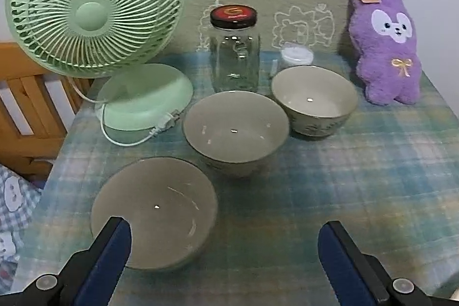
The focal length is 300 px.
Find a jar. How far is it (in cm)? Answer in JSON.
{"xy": [233, 54], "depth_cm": 43.6}
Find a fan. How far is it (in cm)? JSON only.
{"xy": [95, 4], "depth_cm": 27.4}
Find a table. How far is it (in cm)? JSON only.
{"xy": [391, 152], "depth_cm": 40.7}
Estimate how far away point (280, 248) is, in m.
0.318
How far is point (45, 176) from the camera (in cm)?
81.1
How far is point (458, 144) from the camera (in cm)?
41.1
